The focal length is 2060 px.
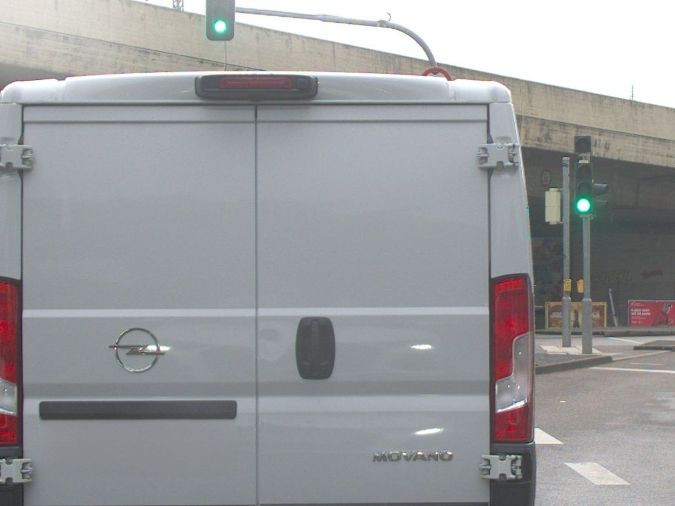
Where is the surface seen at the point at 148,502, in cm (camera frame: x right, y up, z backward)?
(-67, -87, -726)

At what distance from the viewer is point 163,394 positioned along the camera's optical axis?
7269 mm

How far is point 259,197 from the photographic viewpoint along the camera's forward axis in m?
7.31

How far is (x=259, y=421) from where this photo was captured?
24.0 feet

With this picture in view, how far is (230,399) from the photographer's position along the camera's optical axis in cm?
730

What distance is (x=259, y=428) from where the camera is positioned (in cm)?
731

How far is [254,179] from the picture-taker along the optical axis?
7.29 m

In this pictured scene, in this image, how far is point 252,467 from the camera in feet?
23.9

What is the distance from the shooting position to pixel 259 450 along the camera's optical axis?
7294 millimetres

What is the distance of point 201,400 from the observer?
7.26 m
